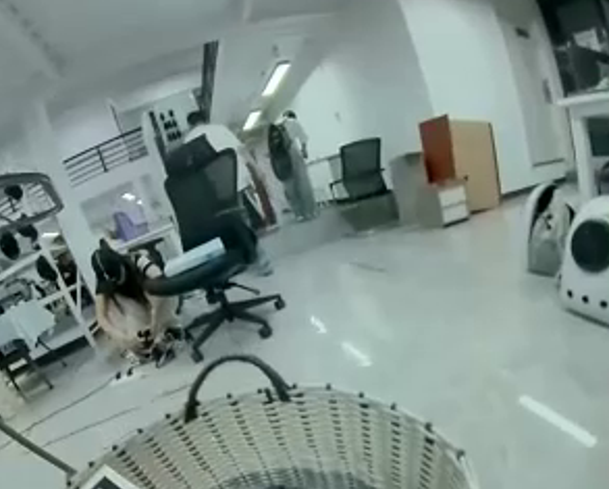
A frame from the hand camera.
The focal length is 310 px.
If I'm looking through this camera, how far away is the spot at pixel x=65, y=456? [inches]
About 36.0 in.
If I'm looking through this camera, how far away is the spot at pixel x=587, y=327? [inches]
About 33.4 in.
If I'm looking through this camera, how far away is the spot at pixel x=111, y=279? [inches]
About 66.0 in.
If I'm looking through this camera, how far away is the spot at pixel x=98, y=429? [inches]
About 42.1 in.
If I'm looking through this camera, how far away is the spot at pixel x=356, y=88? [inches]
About 161.5 in.
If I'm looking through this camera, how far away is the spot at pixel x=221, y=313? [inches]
About 66.8 in.
